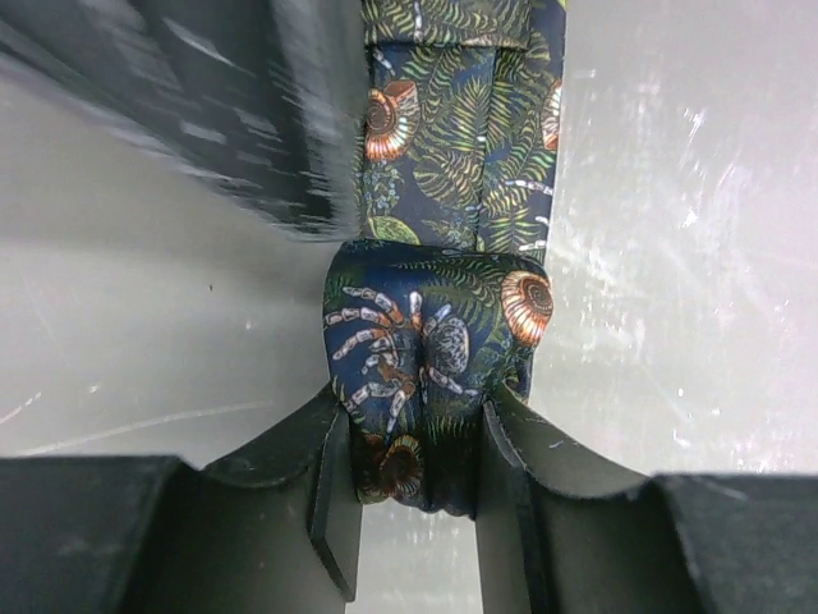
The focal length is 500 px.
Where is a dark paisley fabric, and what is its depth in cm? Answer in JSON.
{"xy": [430, 325], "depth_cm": 11.4}
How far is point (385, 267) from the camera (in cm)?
12.0
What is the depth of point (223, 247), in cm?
15.0
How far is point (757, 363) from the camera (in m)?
0.158
